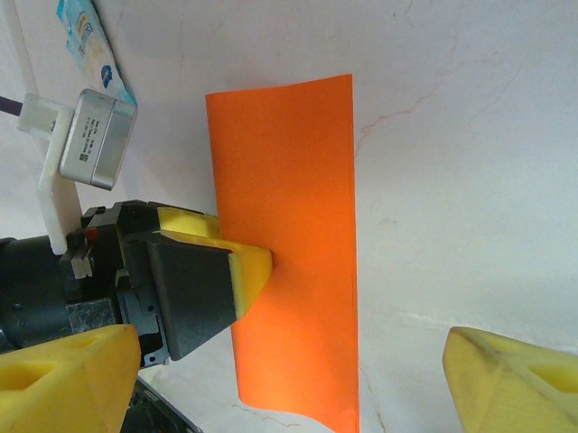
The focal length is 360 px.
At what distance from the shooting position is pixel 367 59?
0.14 metres

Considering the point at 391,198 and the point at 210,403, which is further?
the point at 210,403

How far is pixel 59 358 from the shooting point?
0.07 m

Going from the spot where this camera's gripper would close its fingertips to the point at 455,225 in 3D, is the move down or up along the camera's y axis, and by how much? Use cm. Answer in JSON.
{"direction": "up", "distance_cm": 3.0}

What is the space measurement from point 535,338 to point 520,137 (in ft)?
0.22

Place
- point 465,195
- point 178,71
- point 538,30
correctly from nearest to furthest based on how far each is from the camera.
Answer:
point 538,30, point 465,195, point 178,71

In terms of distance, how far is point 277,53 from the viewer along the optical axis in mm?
179

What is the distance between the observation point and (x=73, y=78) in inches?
18.21

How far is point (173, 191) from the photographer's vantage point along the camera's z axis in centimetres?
30.5

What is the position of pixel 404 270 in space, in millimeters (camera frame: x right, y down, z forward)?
(50, 23, 151)

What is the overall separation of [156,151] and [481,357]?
299 millimetres

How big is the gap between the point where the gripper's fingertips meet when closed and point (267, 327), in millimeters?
146

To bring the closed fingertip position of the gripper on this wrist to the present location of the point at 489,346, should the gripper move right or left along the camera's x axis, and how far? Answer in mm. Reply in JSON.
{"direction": "right", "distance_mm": 44}

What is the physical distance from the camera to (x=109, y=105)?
17.0 cm

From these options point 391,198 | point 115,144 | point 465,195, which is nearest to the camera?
point 465,195

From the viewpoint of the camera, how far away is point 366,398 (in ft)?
0.61

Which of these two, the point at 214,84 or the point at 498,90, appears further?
the point at 214,84

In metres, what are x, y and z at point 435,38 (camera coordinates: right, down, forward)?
(0.051, -0.062, 0.121)

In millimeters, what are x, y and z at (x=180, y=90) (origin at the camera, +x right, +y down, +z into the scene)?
(-79, -93, 259)

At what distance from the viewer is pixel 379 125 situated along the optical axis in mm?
145

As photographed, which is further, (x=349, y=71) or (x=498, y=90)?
(x=349, y=71)

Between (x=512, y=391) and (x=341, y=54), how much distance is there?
0.13 metres

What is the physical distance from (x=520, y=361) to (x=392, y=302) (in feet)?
0.29

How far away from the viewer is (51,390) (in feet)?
0.20

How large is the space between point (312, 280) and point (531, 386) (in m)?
0.14

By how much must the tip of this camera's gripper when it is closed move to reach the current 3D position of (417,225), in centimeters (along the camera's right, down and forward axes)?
(5.1, -3.0, 4.8)

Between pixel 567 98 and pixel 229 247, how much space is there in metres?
0.14
